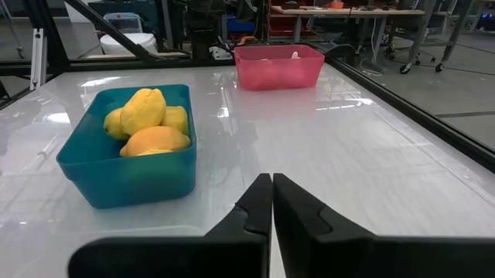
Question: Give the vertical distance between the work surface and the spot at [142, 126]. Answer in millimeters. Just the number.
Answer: 48

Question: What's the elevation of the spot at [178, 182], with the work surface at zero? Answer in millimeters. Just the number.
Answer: 25

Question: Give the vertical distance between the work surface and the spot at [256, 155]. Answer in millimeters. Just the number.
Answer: 0

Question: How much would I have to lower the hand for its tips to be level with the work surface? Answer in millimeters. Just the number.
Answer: 129

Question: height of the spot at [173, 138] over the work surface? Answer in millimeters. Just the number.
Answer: 44

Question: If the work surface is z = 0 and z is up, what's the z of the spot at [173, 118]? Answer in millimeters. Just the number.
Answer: 43

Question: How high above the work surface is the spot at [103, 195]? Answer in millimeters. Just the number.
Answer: 23

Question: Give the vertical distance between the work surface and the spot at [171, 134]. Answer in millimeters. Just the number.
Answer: 46

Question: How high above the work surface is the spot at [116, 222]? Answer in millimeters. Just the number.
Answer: 0

